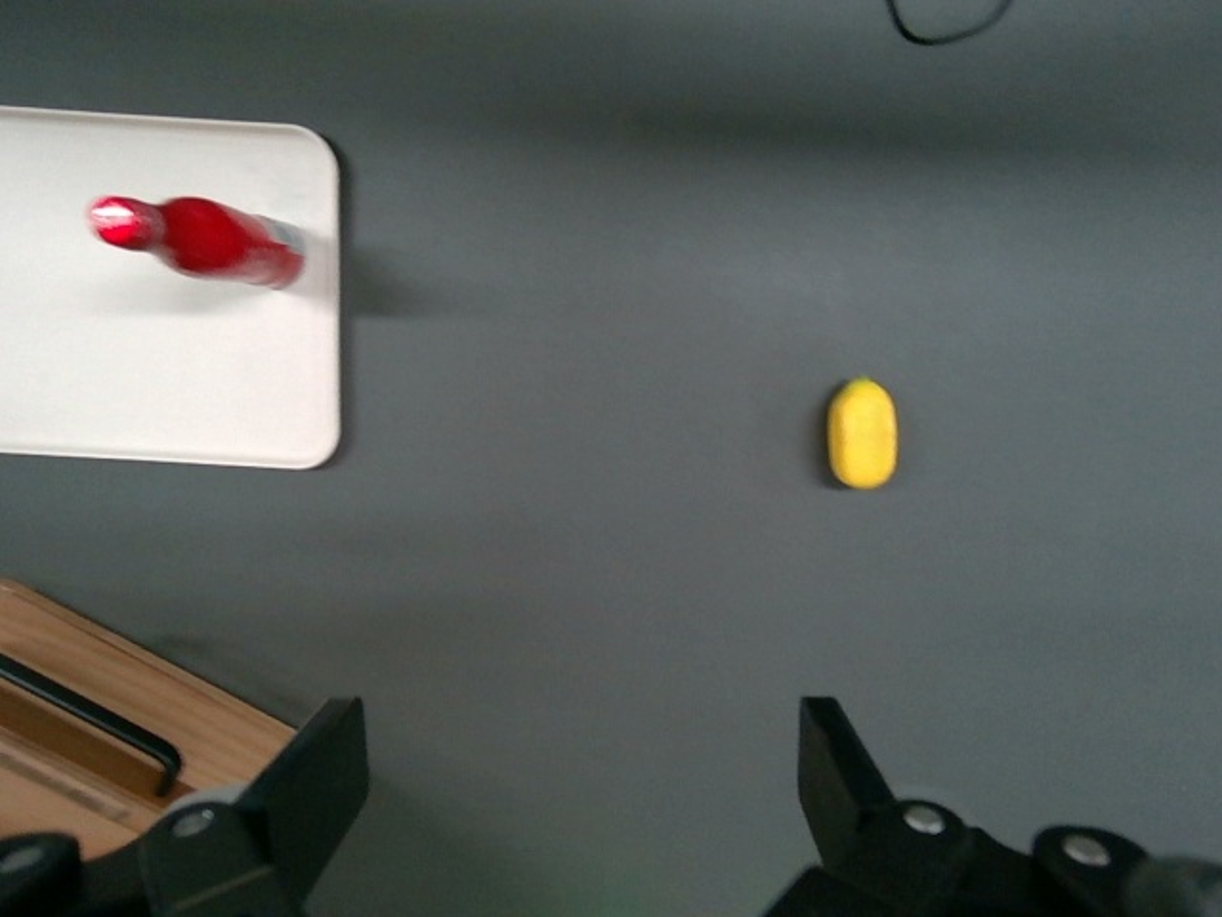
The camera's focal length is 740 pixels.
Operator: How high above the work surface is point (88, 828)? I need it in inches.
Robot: It's 7 inches up.
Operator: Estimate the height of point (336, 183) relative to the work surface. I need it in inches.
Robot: Its height is 0 inches.
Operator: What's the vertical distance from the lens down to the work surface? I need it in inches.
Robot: The camera is at 24 inches.
